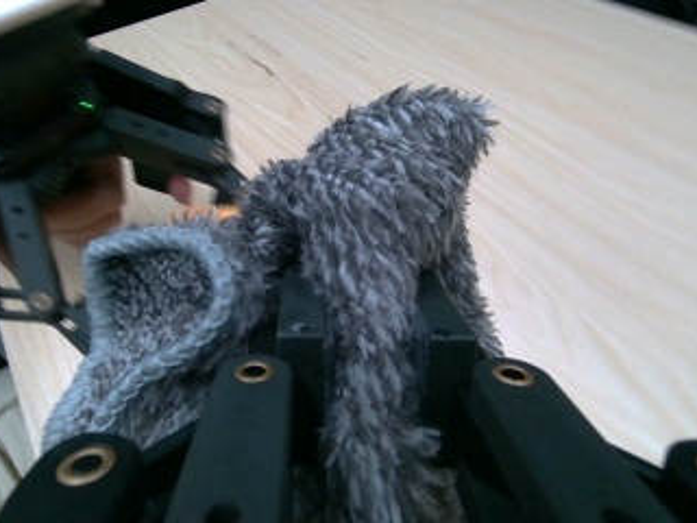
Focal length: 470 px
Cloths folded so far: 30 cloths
How far is the point at column 454, row 358 from me, looking through this camera? A rough figure will do. Use a full sentence. The range from the camera to the point at column 454, row 358 is 75 mm.
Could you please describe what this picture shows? A black gripper is holding a fluffy grey cloth with a blue-grey stitched edge above a light wooden table, with another black mechanical device and part of a hand at the left.
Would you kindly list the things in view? Fluffy grey cloth, black grippers, wooden table, part of a hand
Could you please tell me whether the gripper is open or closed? The gripper is closed on the fluffy material.
Need the closer of the point at column 539, row 46 and the point at column 652, row 181 to the camera. Use a full sentence. From the camera's viewpoint, the closer of the point at column 539, row 46 and the point at column 652, row 181 is the point at column 652, row 181.
What is the depth value of the point at column 245, row 27? A rough figure will do. Use a full sentence. From the viewpoint of this photo, the point at column 245, row 27 is 482 mm away.
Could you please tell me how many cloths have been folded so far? So far, 30 cloths have been folded.
Tell me the distance from the camera to the grey cloth at column 371, row 205. A rough figure will do. Use a full sentence. Looking through the camera, the grey cloth at column 371, row 205 is about 82 mm away.
